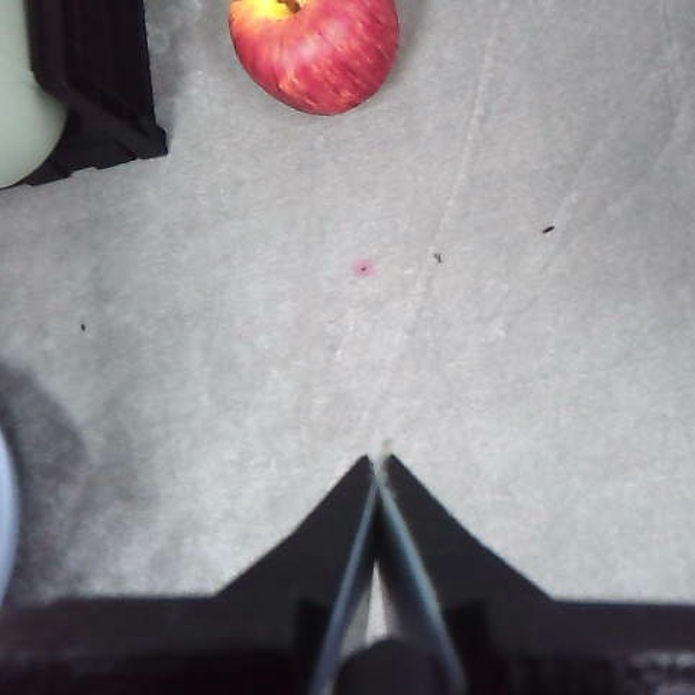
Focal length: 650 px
What's the approach-axis offset to the apple from the fingertips? Use inches. Leave out the unit.

7.2

Tell me whether the apple is left or right of the end effector.

left

From the wrist camera's point of view, how high or low is the apple relative to the gripper's aim? Use inches.

up: 3.4

